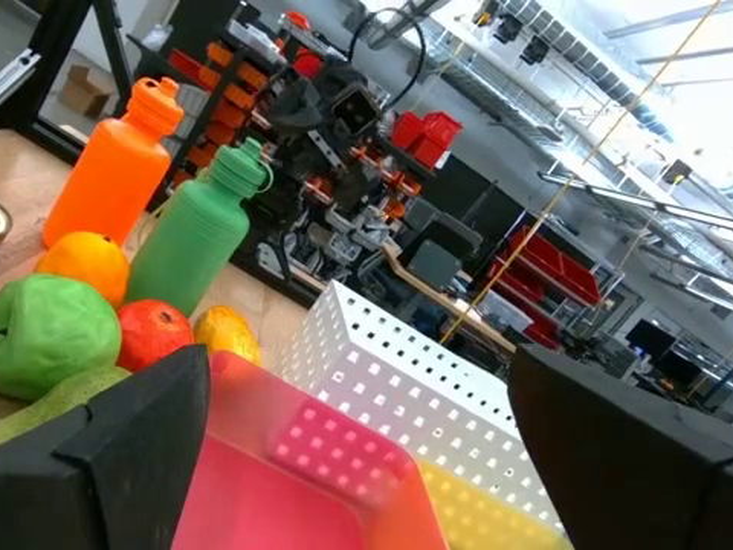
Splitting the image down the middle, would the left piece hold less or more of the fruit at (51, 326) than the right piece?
more

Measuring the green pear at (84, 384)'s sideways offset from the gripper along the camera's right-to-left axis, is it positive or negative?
positive

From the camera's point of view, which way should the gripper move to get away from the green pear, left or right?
right

